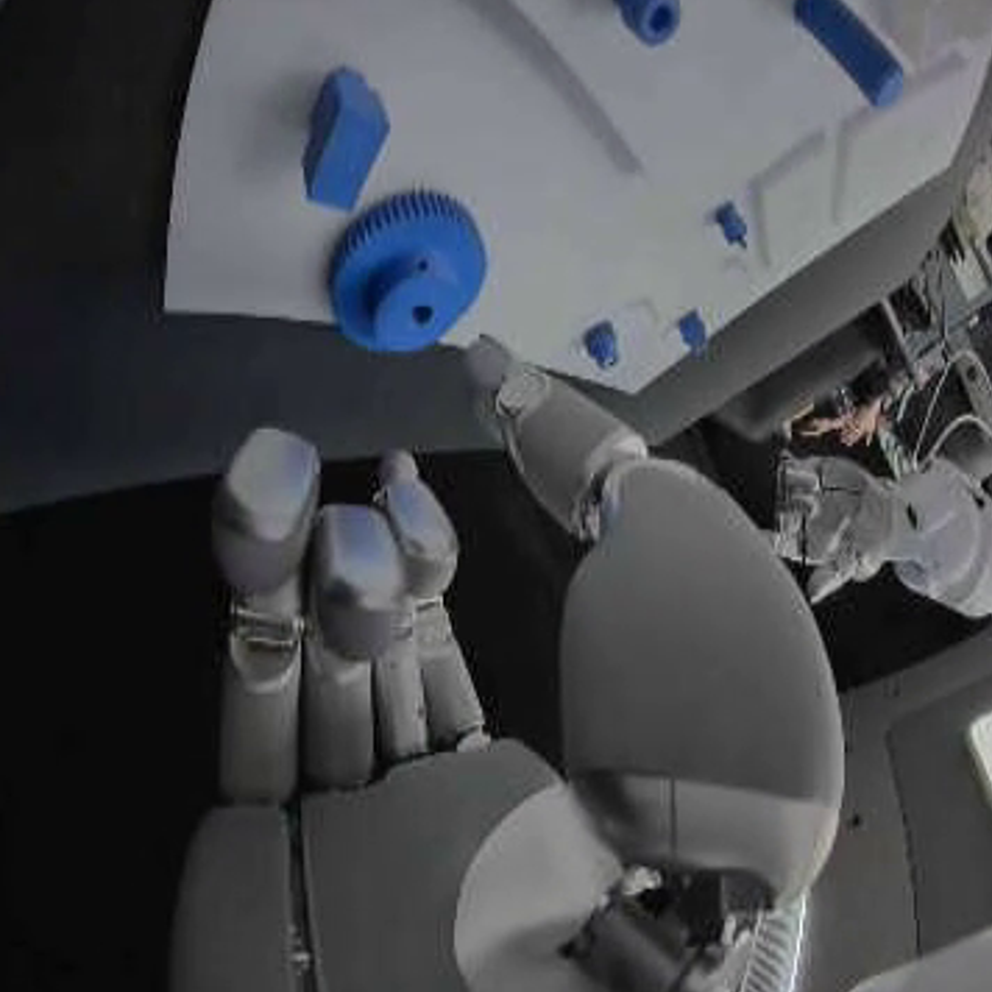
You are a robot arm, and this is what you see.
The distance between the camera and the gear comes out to 12 centimeters.
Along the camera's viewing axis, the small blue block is 6 centimeters out.
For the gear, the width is 6 centimeters.
